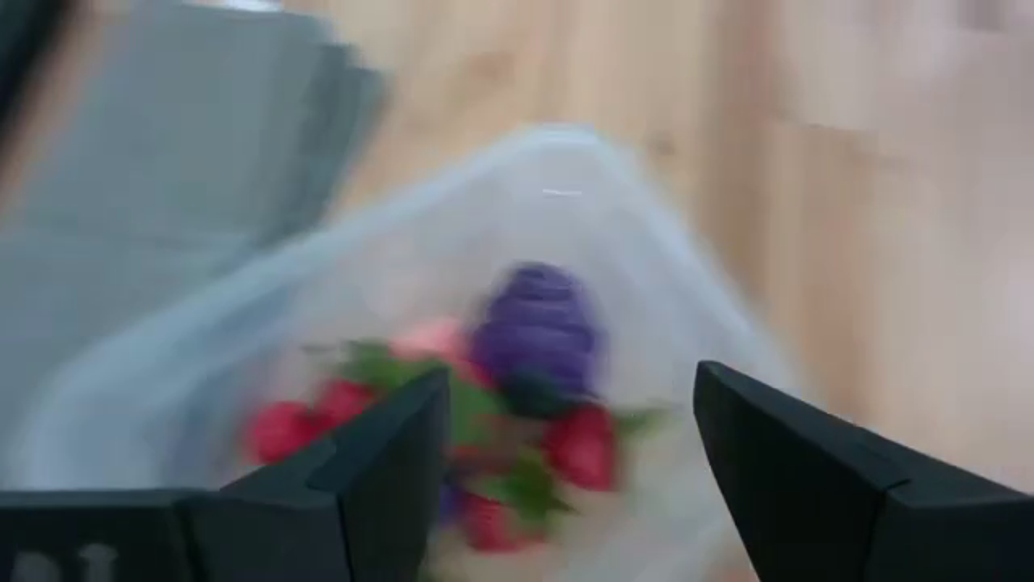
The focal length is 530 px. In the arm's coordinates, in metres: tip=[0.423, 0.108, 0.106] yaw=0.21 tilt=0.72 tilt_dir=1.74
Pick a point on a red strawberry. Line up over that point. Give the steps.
Red strawberry: at (579, 443)
Spot straight below the gripper: (544, 432)
Gap right in the image ≈ 0.012 m
Gap up in the image ≈ -0.003 m
Image right, in the arm's axes = (cos(yaw), sin(yaw)) = (cos(0.21), sin(0.21)) = (0.978, 0.208)
Image up, in the arm's axes = (-sin(yaw), cos(yaw)) = (-0.208, 0.978)
Move = gap right × image right + gap up × image up = 0.012 × (0.978, 0.208) + (-0.003) × (-0.208, 0.978) = (0.012, 0.000) m
Goal = tip + move = (0.423, 0.108) + (0.012, 0.000) = (0.435, 0.108) m
Length of the move = √(0.012² + 0.000²) = 0.012 m
Lined up already (within 0.02 m)? 0.012 < 0.02, so yes
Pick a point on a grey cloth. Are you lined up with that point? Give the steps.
Grey cloth: at (205, 144)
Spot straight below the gripper: (544, 432)
Gap right in the image ≈ -0.147 m
Gap up in the image ≈ 0.123 m
Image right, in the arm's axes = (cos(yaw), sin(yaw)) = (cos(0.21), sin(0.21)) = (0.978, 0.208)
Image up, in the arm's axes = (-sin(yaw), cos(yaw)) = (-0.208, 0.978)
Move = gap right × image right + gap up × image up = -0.147 × (0.978, 0.208) + 0.123 × (-0.208, 0.978) = (-0.169, 0.090) m
Goal = tip + move = (0.423, 0.108) + (-0.169, 0.090) = (0.254, 0.198) m
Length of the move = √((-0.169)² + 0.090²) = 0.191 m
Lined up (within 0.02 m)? 0.191 ≥ 0.02, so no
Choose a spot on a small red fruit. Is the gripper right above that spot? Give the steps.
Small red fruit: at (346, 398)
Spot straight below the gripper: (544, 432)
Gap right in the image ≈ -0.068 m
Gap up in the image ≈ 0.010 m
Image right, in the arm's axes = (cos(yaw), sin(yaw)) = (cos(0.21), sin(0.21)) = (0.978, 0.208)
Image up, in the arm's axes = (-sin(yaw), cos(yaw)) = (-0.208, 0.978)
Move = gap right × image right + gap up × image up = -0.068 × (0.978, 0.208) + 0.010 × (-0.208, 0.978) = (-0.069, -0.004) m
Goal = tip + move = (0.423, 0.108) + (-0.069, -0.004) = (0.354, 0.104) m
Length of the move = √((-0.069)² + (-0.004)²) = 0.069 m
Lined up (within 0.02 m)? 0.069 ≥ 0.02, so no
